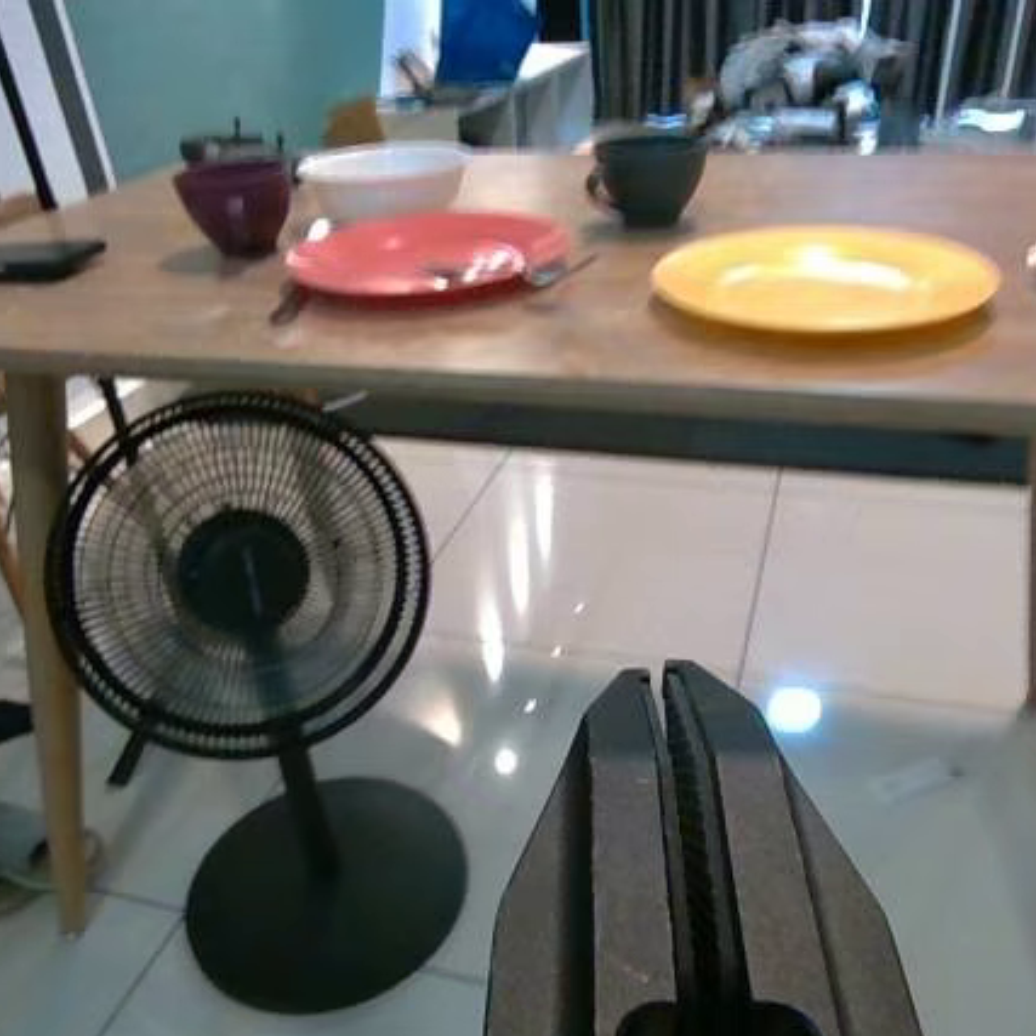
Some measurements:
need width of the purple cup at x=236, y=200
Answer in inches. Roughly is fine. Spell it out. three inches
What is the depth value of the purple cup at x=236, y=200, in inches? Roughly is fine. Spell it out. thirty-one inches
